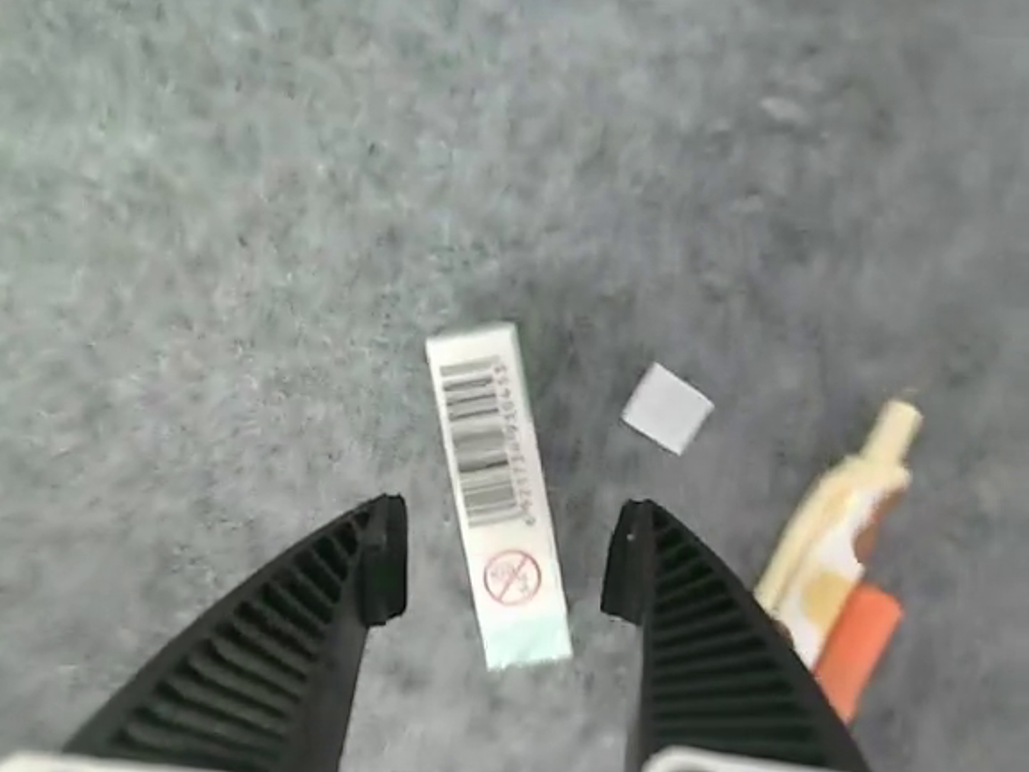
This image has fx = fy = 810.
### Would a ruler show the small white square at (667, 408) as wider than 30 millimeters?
no

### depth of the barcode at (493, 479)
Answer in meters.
about 0.139 meters

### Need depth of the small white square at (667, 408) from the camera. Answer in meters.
about 0.152 meters

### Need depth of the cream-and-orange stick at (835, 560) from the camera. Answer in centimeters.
about 14.5 centimeters

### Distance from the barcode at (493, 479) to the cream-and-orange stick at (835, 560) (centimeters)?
about 6.3 centimeters

